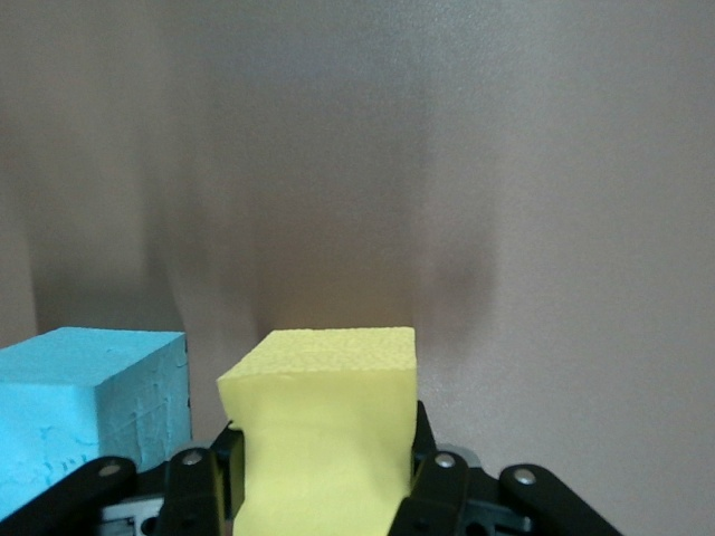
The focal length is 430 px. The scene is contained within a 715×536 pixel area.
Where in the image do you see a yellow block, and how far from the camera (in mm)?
[324, 430], 123 mm

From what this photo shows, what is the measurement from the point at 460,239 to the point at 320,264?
5.8 centimetres

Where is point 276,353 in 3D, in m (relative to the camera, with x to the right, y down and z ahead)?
(-0.028, 0.027, 0.143)

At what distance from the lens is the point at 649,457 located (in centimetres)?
17.9

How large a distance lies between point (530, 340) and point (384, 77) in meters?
0.120

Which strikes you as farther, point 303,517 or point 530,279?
point 530,279

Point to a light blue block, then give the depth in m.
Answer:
(84, 408), 0.132 m

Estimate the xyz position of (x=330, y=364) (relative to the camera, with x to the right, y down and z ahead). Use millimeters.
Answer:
(-9, 27, 127)

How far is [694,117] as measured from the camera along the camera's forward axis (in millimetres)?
161

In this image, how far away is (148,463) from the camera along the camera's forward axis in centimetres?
16.0

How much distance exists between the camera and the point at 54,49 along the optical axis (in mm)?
177

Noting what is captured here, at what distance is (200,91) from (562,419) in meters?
0.201

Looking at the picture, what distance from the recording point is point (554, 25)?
0.160 meters

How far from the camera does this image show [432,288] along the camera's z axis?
177 millimetres

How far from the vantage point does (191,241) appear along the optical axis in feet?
0.600

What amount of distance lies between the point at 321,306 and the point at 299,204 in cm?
4.3

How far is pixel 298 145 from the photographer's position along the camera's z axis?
0.571 ft

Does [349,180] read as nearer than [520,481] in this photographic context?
No

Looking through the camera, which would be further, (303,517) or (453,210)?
(453,210)
